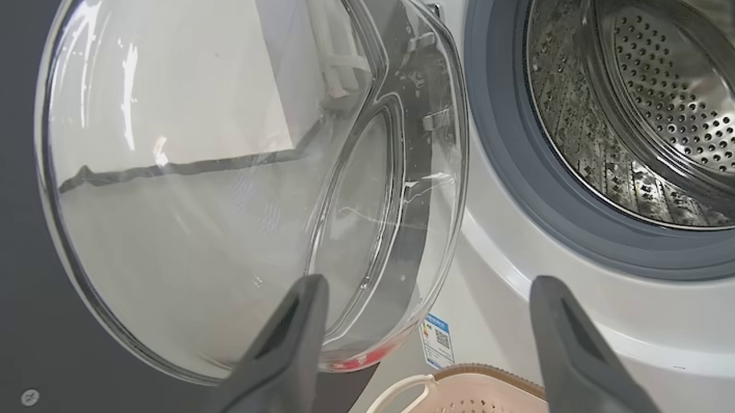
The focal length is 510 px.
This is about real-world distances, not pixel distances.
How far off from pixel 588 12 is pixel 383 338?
1.746 feet

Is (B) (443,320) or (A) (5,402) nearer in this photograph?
(A) (5,402)

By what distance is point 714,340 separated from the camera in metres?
0.372

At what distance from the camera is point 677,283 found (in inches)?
15.19

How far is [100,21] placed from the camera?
228mm

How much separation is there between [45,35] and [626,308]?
0.450 metres

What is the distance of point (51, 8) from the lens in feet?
0.713

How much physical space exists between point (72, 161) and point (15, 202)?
0.091ft

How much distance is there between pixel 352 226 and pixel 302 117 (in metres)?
0.077

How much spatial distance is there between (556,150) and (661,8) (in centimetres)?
26.2

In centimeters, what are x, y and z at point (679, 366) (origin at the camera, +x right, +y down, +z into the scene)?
(25.5, 13.2, 39.1)

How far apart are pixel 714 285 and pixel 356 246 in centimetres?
27.3

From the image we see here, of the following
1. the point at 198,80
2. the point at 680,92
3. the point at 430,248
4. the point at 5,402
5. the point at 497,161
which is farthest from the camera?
the point at 680,92

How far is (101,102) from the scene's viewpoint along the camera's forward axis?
231mm

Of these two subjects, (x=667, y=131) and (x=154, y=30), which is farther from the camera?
(x=667, y=131)

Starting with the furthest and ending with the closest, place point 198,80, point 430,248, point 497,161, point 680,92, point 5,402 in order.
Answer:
point 680,92, point 497,161, point 430,248, point 198,80, point 5,402

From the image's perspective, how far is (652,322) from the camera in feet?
1.356

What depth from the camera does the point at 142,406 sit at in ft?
0.851

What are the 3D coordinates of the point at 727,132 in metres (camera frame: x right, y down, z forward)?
(0.457, -0.095, 0.603)

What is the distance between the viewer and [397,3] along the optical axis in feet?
1.078

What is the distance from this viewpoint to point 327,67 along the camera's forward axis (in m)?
0.313

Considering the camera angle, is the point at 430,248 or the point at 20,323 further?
the point at 430,248

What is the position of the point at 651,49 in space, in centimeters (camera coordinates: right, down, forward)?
(35.9, -20.0, 61.0)
